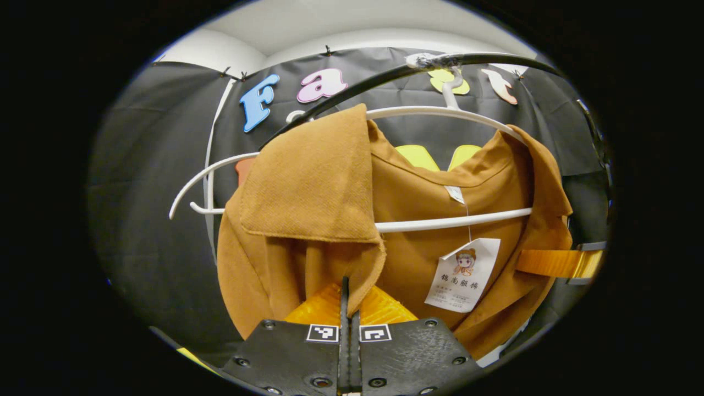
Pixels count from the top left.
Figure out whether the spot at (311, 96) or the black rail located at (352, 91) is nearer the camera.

Out of the black rail located at (352, 91) and the spot at (311, 96), closest to the camera is the black rail located at (352, 91).

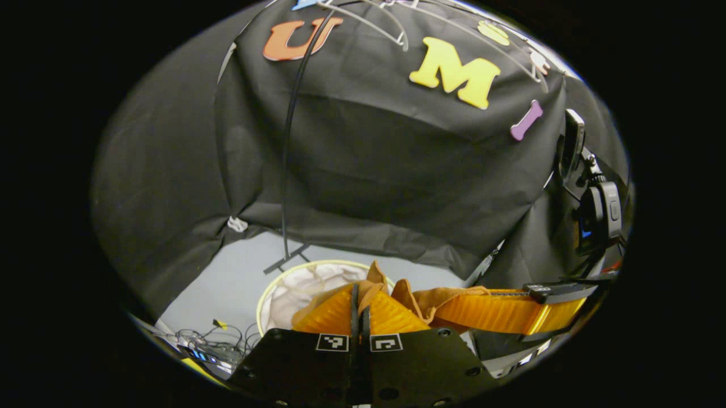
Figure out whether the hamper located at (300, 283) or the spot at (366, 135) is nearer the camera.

Out of the spot at (366, 135) and the hamper located at (300, 283), closest to the camera is the hamper located at (300, 283).

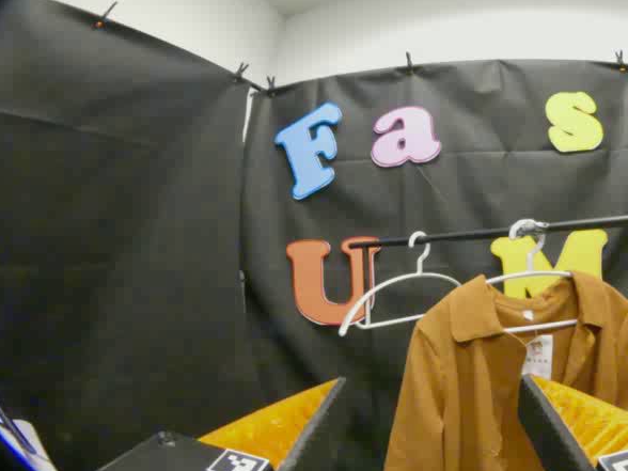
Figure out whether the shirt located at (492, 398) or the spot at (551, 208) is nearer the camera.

Out of the spot at (551, 208) and the shirt located at (492, 398), closest to the camera is the shirt located at (492, 398).

